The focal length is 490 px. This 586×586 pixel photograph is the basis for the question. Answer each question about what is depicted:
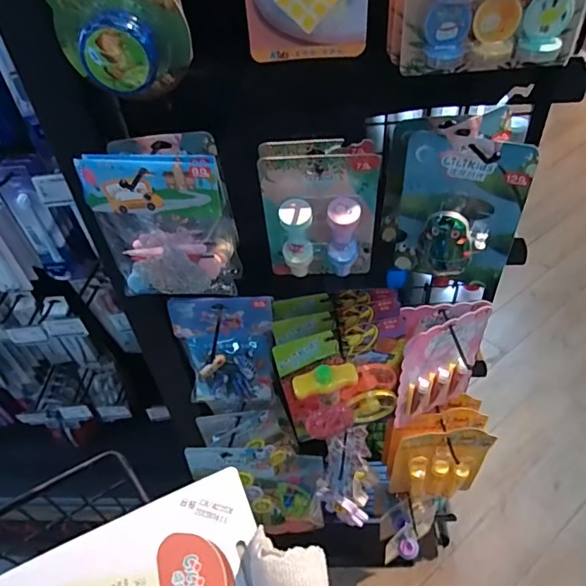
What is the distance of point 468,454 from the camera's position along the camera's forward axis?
2.516 feet

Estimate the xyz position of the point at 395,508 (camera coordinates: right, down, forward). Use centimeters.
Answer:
(20.4, 42.7, 97.3)

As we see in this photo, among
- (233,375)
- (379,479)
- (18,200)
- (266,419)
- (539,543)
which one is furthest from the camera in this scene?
(539,543)

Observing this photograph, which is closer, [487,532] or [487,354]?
[487,532]

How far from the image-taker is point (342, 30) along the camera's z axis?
335 millimetres

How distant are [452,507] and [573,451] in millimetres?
495

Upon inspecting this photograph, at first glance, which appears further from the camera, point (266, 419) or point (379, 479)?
point (379, 479)

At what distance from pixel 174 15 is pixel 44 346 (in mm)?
1028

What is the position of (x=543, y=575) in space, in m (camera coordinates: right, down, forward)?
(0.690, 0.778, 1.351)

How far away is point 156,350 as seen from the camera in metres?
0.76

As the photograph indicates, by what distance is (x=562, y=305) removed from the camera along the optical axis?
7.063 ft

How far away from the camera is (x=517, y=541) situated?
1.41m

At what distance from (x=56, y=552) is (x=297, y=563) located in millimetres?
186

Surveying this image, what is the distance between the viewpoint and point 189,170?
40.0 cm

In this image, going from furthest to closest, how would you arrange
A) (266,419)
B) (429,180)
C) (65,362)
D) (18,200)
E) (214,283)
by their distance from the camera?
(65,362)
(18,200)
(266,419)
(214,283)
(429,180)

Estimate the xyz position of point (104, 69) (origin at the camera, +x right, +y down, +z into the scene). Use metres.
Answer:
(-0.139, -0.165, 0.363)

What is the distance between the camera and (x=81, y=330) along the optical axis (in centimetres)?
89.0

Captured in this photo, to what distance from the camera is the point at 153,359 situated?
30.55 inches

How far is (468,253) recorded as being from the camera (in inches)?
16.69

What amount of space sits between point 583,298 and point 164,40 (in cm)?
229.3

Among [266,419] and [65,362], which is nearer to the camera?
[266,419]

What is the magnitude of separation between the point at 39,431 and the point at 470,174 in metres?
1.48

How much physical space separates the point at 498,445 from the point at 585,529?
0.32 metres
